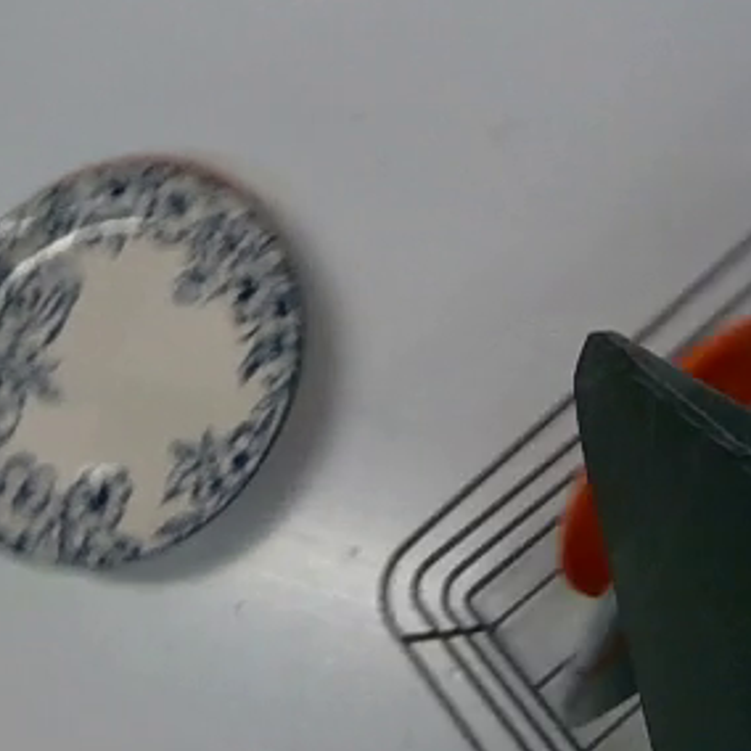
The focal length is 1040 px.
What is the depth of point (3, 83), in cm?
67.4
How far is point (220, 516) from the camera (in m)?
0.53
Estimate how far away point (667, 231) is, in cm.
51.7
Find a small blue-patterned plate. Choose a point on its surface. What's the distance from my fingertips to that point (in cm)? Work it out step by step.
Where the fingertips would meet: pixel (273, 355), depth: about 14.9 cm
Small blue-patterned plate: pixel (128, 302), depth: about 56.4 cm
Ahead = object depth - fingertip depth = 56.4 - 14.9 = 41.5 cm
Right of the fingertips: about -9.5 cm
Down from the fingertips: about 2.5 cm
Distance = sqrt(ahead^2 + right^2 + down^2) = sqrt(41.5^2 + (-9.5)^2 + 2.5^2) = 42.6 cm
